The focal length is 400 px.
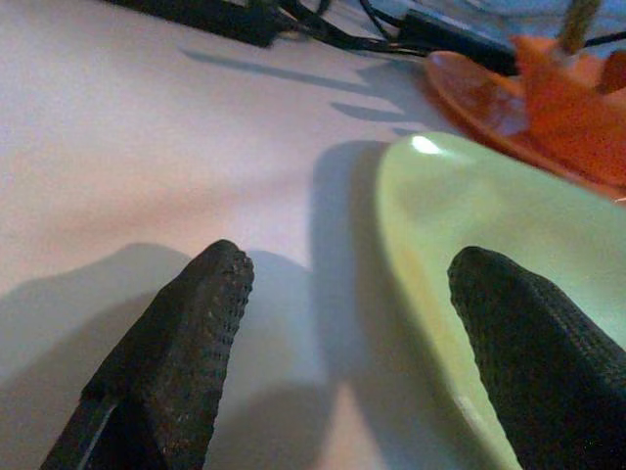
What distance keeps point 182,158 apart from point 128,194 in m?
0.029

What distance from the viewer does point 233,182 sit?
0.150 m

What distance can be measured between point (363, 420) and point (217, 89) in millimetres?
168

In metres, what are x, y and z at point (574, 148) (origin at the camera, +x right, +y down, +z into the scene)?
(0.162, -0.055, 0.244)

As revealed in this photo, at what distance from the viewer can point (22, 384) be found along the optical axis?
0.273 feet

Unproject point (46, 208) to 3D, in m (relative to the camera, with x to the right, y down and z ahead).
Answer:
(-0.079, -0.008, 0.115)

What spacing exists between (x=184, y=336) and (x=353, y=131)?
0.173 m

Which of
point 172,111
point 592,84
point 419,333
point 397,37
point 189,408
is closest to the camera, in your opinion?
point 189,408

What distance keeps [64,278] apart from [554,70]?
25.6 cm

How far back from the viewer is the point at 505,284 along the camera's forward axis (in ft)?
0.263

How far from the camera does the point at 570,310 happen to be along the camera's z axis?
0.068 metres

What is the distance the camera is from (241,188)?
149 millimetres

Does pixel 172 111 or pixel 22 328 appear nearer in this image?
pixel 22 328

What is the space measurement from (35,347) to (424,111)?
0.256 metres

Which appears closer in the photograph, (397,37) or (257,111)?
(257,111)

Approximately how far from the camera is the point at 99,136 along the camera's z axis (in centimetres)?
14.4

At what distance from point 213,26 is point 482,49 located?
0.959 feet

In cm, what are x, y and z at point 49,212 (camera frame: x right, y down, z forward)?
(-7.8, -0.7, 11.4)

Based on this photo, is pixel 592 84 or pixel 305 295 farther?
pixel 592 84

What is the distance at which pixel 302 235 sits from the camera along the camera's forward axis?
141 mm

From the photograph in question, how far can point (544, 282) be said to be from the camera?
0.076m

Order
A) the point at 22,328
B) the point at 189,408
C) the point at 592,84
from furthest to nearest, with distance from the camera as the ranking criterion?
the point at 592,84
the point at 22,328
the point at 189,408

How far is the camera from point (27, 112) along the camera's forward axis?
14.1 centimetres
